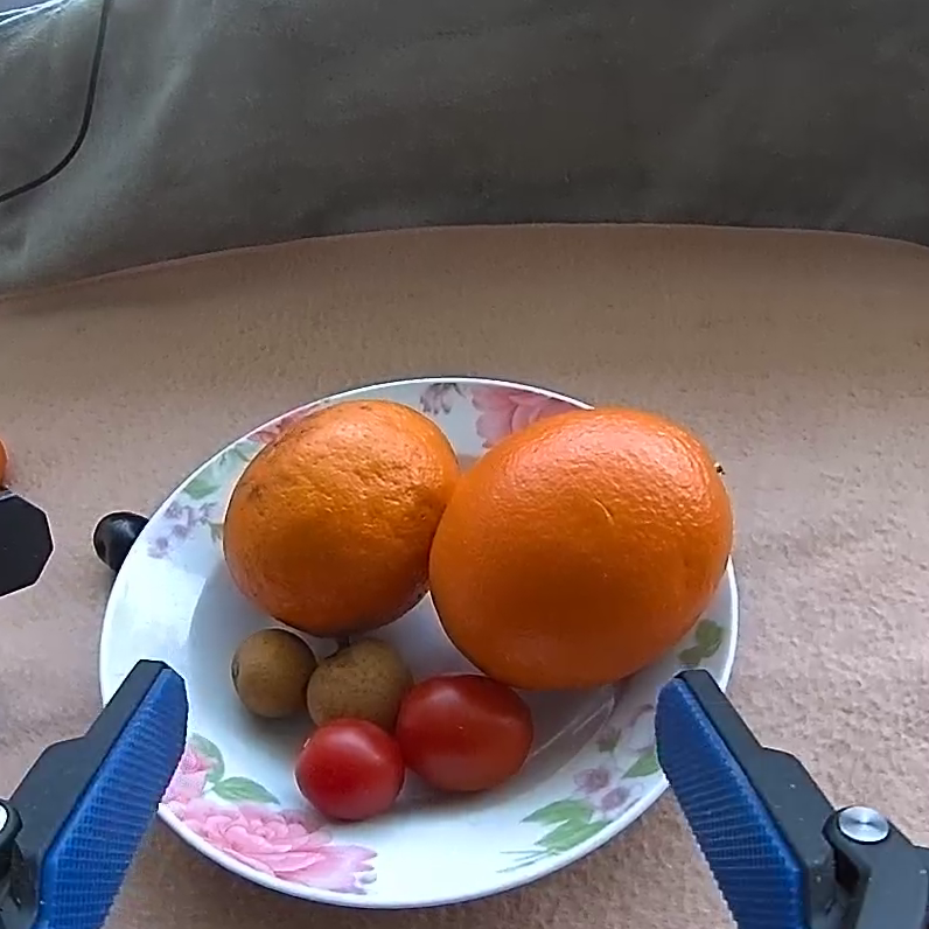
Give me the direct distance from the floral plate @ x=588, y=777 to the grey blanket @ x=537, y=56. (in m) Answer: 0.298 m.
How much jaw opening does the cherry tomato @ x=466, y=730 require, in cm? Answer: 3.3 cm.
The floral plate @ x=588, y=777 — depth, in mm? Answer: 154 mm.
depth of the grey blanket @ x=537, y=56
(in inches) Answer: 11.3 in.
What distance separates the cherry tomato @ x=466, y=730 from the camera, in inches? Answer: 6.4 in.
